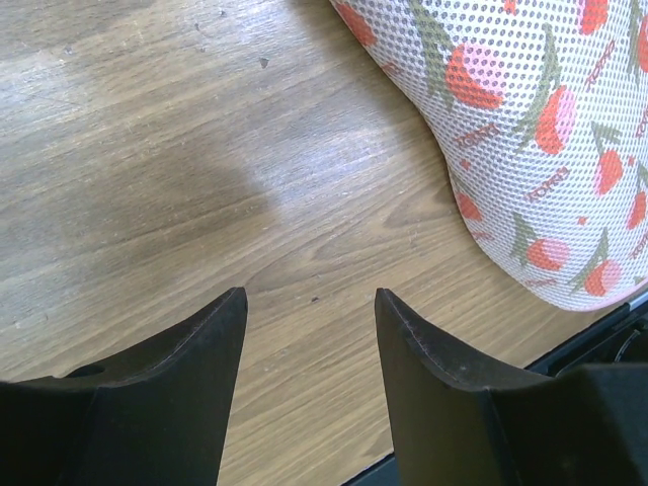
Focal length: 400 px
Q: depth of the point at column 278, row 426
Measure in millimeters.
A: It's roughly 244 millimeters from the lens.
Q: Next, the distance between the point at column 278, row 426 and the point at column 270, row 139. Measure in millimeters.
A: About 173 millimeters apart.
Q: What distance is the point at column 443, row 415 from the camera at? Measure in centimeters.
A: 6.4 centimeters, roughly.
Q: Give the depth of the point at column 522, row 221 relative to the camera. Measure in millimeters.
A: 206 millimeters.
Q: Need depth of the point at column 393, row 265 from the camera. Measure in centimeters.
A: Its depth is about 23.6 centimeters.
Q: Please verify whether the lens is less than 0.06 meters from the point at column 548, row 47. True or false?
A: False.
